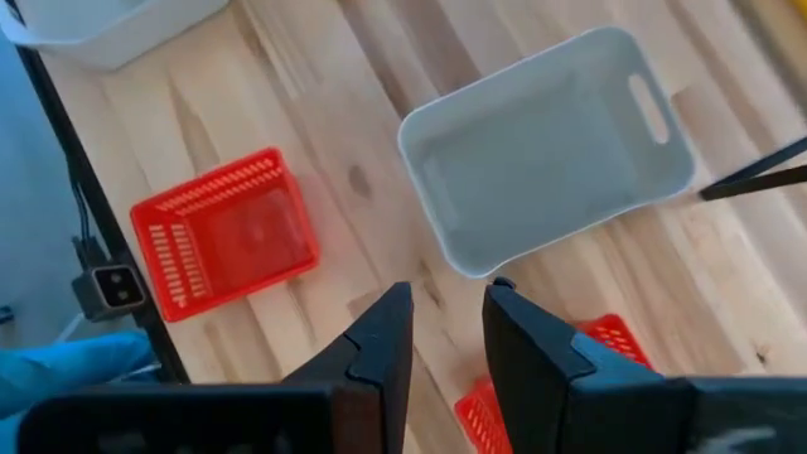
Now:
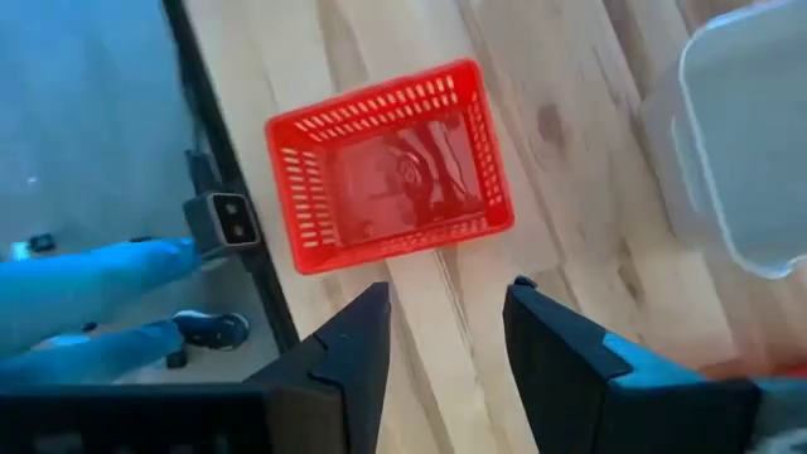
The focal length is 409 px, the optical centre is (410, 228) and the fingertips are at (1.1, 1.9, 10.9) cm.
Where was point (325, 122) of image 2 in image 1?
[181, 202]
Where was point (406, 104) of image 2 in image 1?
[239, 181]
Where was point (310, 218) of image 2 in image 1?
[179, 277]
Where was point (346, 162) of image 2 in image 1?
[207, 228]
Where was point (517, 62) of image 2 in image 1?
[328, 137]
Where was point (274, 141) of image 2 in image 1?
[139, 222]
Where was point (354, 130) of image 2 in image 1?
[209, 204]
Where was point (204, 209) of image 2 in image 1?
[91, 283]
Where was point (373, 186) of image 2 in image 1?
[231, 244]
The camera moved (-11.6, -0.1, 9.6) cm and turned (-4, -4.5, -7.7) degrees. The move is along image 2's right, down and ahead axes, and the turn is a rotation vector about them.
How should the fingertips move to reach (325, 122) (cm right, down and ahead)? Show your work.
In image 1: (181, 202)
Lens distortion: small
With the camera's turn undone = (181, 202) rotated by (4, 4.5, 7.7) degrees = (227, 147)
Shift in x = 227 - 325 = -98 px
Pixels from centre = 227 - 410 = -183 px
Depth = (focal length · move right - pixels from centre · move ahead) / shift = (409 · (-11.6) - (-183) · 9.6) / (-98) = (-4744.4 - (-1756.8)) / (-98) = -2987.6 / (-98) = 30.5 cm
Right of the camera = (x - centre x) · depth / focal length = (325 - 410) · 30.5 / 409 = -6.3 cm
Down from the camera = (y - centre y) · depth / focal length = (122 - 228) · 30.5 / 409 = -7.9 cm
From the fingertips = (right, down, depth) - fingertips = (-6.3, -7.9, 30.5) - (1.1, 1.9, 10.9) = (-7.4, -9.8, 19.6) cm
Between the fingers? no
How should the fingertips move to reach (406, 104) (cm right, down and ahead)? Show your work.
In image 1: (239, 181)
Lens distortion: small
With the camera's turn undone = (239, 181) rotated by (4, 4.5, 7.7) degrees = (283, 134)
Shift in x = 283 - 406 = -123 px
Pixels from centre = 283 - 410 = -127 px
Depth = (focal length · move right - pixels from centre · move ahead) / shift = (409 · (-11.6) - (-127) · 9.6) / (-123) = (-4744.4 - (-1219.2)) / (-123) = -3525.2 / (-123) = 28.7 cm
Right of the camera ≈ -0.2 cm
Down from the camera ≈ -8.8 cm
From the fingertips = (right, down, depth) - fingertips = (-0.2, -8.8, 28.7) - (1.1, 1.9, 10.9) = (-1.3, -10.7, 17.8) cm
Between the fingers? no
